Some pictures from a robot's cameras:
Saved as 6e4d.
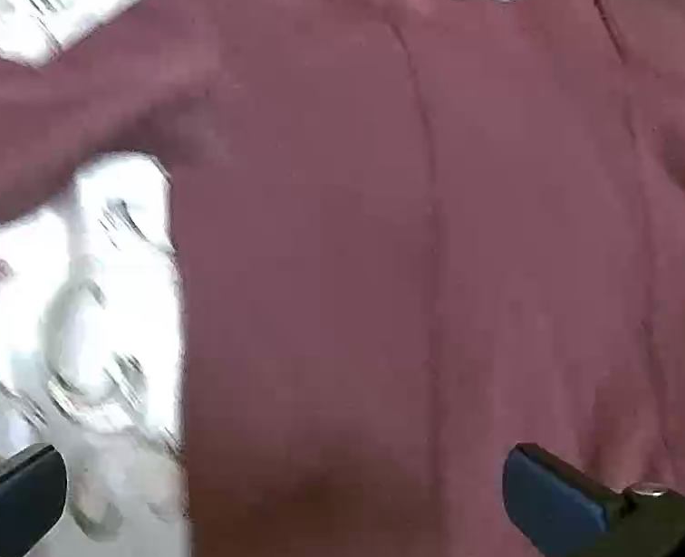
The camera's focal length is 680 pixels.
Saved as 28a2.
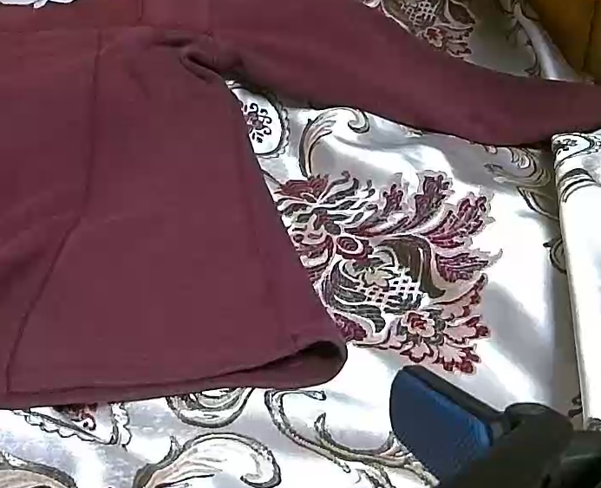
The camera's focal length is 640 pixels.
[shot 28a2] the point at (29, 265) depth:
36 cm.
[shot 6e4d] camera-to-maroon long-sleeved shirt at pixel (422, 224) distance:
29 cm.
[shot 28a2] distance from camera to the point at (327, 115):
49 cm.
